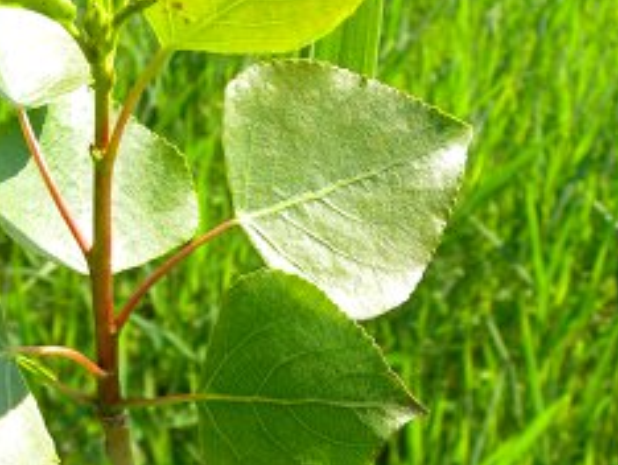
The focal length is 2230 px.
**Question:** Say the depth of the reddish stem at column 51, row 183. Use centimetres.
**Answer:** 57.6 cm

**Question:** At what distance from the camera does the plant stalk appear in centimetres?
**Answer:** 59.6 cm

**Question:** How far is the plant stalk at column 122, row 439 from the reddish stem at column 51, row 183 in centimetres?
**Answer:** 7.3 cm

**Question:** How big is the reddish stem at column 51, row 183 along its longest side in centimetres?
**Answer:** 4.2 cm

